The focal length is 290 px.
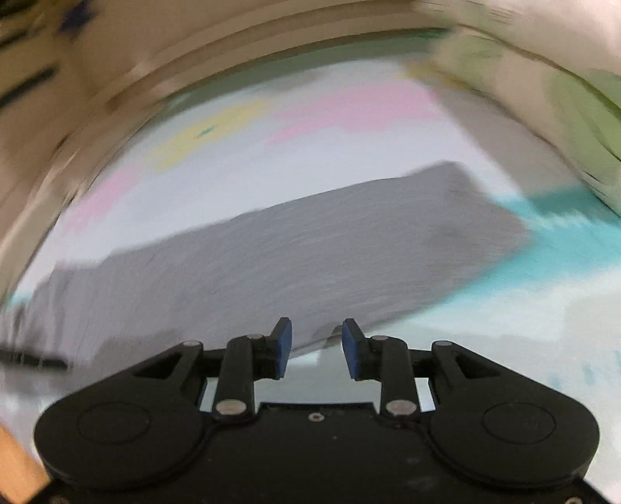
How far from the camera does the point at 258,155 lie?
0.475 m

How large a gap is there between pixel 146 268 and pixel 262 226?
16.1 cm

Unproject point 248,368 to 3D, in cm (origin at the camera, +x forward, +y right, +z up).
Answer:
(7.5, -1.9, -3.1)

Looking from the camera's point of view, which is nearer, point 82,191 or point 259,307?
point 259,307

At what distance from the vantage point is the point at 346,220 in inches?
11.29

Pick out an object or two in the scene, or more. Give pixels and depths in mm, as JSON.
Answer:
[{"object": "pants", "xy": [310, 251], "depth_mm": 270}]

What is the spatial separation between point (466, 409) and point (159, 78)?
1559 mm

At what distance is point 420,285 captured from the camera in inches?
8.40

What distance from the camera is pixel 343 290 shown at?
0.233m

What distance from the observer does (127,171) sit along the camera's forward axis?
0.675 meters

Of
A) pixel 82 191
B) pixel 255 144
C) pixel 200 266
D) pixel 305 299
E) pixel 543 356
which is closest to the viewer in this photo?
pixel 543 356

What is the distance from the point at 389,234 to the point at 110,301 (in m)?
0.338

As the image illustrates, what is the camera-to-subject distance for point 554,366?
14.5 cm

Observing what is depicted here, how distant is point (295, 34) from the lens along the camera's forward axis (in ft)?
3.072

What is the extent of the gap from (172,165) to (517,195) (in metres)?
0.654

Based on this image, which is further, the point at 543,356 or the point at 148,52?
the point at 148,52

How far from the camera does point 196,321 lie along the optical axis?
248 millimetres

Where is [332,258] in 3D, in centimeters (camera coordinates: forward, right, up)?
(25.8, 1.3, 0.0)
